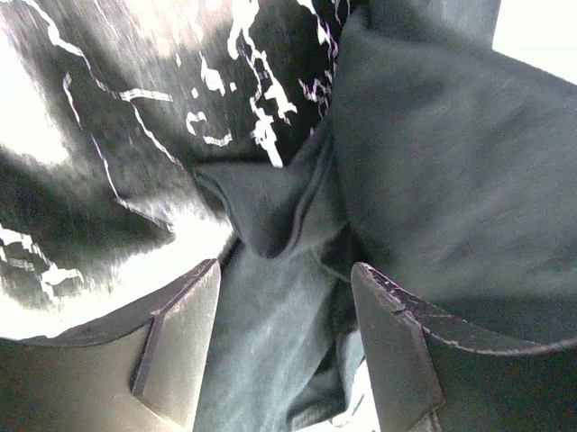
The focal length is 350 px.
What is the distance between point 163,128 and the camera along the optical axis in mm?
123

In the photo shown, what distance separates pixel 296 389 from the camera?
26.1 centimetres

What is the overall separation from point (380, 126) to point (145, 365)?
0.13 metres

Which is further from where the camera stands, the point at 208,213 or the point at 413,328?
the point at 208,213

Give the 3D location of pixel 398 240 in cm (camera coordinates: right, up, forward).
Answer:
(5.2, -1.0, 16.9)

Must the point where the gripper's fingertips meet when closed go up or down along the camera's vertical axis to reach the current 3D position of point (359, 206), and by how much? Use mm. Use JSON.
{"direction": "up", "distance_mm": 26}

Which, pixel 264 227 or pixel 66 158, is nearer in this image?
pixel 66 158

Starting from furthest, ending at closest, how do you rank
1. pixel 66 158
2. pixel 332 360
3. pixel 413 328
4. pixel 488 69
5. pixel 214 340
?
pixel 332 360, pixel 214 340, pixel 488 69, pixel 66 158, pixel 413 328

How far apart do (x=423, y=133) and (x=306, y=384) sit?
21.8 centimetres

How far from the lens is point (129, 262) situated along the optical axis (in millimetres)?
135

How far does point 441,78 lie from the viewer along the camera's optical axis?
148 millimetres

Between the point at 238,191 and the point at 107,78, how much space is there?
0.06 metres

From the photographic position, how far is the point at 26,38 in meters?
0.09

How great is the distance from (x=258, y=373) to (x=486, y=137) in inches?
6.68

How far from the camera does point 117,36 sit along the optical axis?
0.10m

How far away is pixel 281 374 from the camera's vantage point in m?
0.23

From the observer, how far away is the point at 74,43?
3.68 inches

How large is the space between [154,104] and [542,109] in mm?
153

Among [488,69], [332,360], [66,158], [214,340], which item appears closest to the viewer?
[66,158]

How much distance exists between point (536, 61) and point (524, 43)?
0.03m

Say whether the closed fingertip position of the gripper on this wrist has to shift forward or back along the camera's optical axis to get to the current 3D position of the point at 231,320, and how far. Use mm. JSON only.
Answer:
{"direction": "forward", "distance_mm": 27}

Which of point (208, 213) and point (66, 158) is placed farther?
point (208, 213)

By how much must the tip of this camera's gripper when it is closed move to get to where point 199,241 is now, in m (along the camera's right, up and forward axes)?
(-0.038, 0.009, 0.008)

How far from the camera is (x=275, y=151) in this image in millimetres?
170

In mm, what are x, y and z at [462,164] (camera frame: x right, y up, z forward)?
(76, 24, 154)

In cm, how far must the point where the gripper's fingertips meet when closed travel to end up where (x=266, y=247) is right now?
1.7

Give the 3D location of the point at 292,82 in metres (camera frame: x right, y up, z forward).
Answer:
(0.001, 0.062, 0.160)
